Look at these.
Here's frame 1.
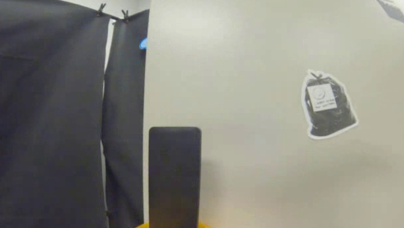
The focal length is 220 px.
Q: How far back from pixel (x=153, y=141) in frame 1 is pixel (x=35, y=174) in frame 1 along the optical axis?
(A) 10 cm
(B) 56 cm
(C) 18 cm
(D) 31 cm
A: D
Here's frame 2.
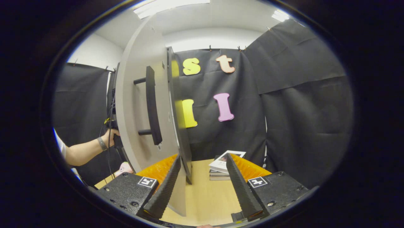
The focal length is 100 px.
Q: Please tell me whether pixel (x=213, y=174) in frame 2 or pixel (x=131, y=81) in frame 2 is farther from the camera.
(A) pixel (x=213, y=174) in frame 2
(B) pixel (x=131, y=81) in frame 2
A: A
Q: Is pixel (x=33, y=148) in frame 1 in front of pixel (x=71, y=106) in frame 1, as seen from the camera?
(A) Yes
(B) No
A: A
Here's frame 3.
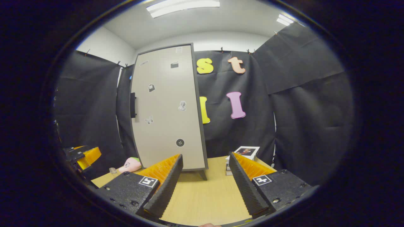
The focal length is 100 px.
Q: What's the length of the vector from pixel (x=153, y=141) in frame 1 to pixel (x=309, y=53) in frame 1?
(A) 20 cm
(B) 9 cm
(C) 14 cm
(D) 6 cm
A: C
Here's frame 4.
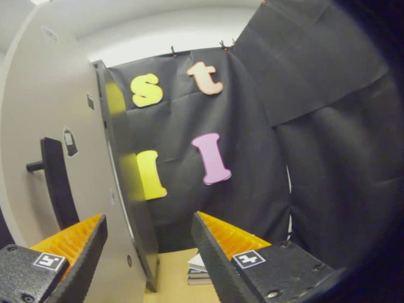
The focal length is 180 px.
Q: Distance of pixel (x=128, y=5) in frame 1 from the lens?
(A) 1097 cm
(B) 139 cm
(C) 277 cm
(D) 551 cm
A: B
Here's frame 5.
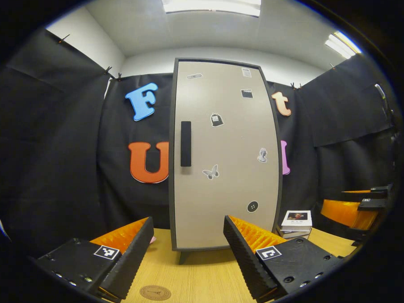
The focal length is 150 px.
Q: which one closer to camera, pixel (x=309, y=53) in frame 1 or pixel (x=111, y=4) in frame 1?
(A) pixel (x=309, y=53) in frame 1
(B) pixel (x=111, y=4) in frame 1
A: A
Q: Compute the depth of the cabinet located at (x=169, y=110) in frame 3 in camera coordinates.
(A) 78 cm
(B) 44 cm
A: B
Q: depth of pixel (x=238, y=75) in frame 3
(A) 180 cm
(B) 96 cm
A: B
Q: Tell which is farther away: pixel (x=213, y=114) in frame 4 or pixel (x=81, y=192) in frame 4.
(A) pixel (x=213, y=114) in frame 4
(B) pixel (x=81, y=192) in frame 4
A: A
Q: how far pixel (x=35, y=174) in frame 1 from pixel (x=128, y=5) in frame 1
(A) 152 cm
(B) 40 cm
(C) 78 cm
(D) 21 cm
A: A
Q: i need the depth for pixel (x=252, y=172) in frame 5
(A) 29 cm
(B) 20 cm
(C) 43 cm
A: C
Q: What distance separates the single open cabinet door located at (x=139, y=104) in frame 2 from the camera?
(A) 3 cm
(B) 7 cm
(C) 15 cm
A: C
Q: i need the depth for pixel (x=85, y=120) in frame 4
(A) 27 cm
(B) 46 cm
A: A
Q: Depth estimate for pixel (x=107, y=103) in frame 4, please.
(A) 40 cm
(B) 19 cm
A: A
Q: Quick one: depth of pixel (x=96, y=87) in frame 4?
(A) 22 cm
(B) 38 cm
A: B
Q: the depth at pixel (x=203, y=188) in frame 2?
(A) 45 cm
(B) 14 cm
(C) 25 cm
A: A
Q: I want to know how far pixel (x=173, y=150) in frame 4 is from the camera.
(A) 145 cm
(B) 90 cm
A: B
